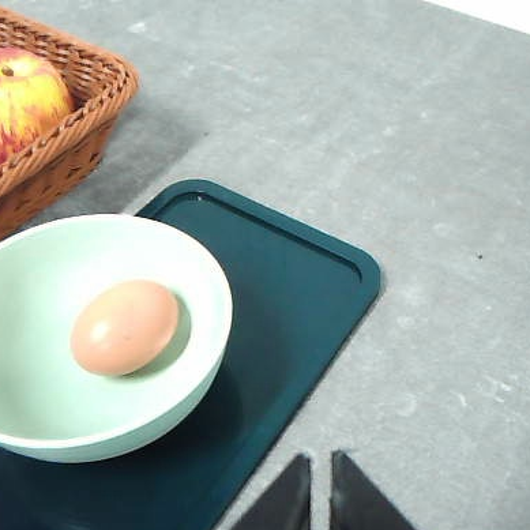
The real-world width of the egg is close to 5.7 cm.
